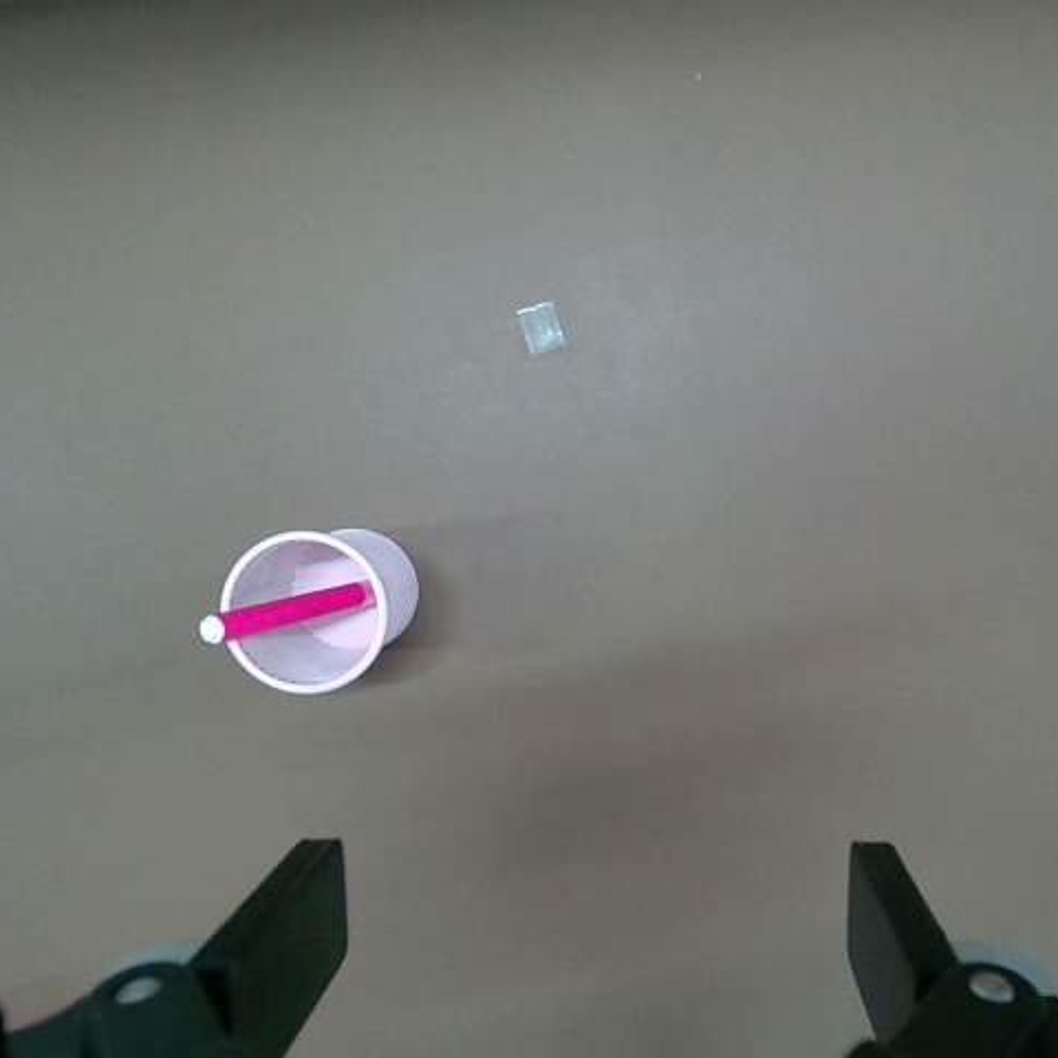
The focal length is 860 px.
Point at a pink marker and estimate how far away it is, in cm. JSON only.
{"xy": [243, 622], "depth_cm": 45.8}
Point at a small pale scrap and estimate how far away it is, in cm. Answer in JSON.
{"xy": [538, 320], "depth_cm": 55.3}
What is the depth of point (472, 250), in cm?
54.7
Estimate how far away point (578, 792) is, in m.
0.58
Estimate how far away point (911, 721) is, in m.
0.59
